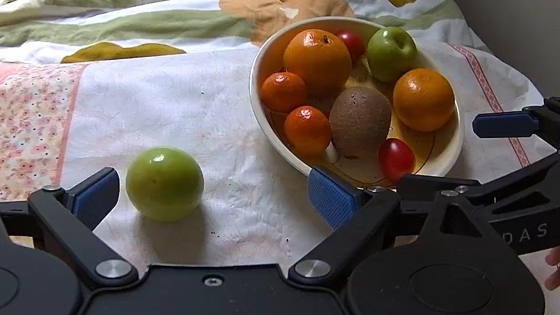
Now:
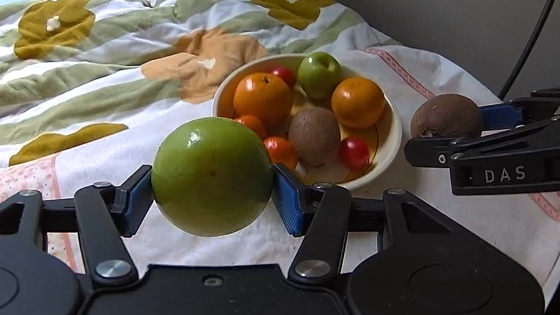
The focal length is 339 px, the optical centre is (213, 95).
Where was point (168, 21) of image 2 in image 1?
out of view
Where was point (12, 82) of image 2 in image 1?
out of view
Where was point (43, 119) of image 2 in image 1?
[107, 27]
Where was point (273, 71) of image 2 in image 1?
[341, 34]
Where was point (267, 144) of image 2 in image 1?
[299, 112]
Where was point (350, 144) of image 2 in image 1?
[394, 147]
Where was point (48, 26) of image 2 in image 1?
out of view
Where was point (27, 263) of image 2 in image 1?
on the gripper
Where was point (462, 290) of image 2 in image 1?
on the gripper
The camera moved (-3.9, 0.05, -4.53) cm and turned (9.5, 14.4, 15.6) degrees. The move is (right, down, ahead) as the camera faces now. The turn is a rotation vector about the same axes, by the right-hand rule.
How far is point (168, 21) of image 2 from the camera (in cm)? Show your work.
Match in image 1: out of view, so can't triangulate
Estimated depth ≈ 84.5 cm
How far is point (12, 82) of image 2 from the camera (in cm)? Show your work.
Match in image 1: out of view, so can't triangulate
Estimated depth ≈ 71.1 cm
